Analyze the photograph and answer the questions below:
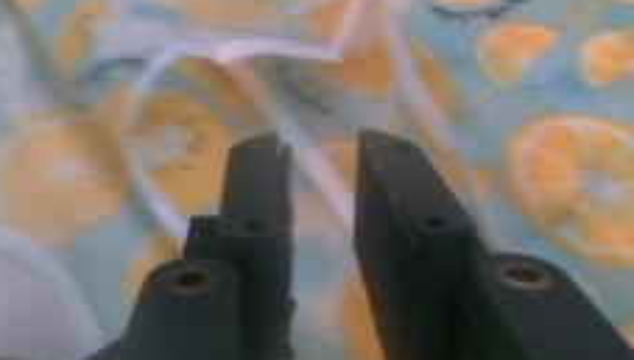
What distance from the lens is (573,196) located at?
172 mm

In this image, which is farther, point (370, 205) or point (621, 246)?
point (621, 246)

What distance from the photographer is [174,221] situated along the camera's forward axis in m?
0.173

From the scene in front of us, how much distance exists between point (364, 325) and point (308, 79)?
0.268 ft

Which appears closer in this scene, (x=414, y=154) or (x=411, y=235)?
(x=411, y=235)

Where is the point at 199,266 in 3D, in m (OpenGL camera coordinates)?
(-0.014, -0.010, -0.072)

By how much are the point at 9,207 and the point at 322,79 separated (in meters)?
0.106

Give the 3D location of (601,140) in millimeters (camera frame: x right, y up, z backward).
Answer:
(82, 12, -183)

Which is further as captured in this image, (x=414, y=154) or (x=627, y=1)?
(x=627, y=1)

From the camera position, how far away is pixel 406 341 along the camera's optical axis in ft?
0.262

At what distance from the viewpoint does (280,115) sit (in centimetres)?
19.0

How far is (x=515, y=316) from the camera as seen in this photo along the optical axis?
0.065 metres

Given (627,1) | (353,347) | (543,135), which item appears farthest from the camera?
(627,1)

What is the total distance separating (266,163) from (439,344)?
0.036 m

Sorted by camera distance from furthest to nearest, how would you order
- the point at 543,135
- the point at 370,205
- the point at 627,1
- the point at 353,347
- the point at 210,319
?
the point at 627,1
the point at 543,135
the point at 353,347
the point at 370,205
the point at 210,319

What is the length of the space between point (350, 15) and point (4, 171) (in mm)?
127

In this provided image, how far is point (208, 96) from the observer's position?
19.2 cm

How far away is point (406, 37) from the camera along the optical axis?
20.7 cm

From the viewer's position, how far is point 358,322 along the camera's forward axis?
15.5 centimetres

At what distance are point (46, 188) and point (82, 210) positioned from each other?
1.6 centimetres

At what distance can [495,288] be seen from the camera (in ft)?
0.230

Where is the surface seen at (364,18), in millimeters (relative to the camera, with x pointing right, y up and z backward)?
(16, 56, -209)

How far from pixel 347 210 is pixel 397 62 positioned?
57 mm
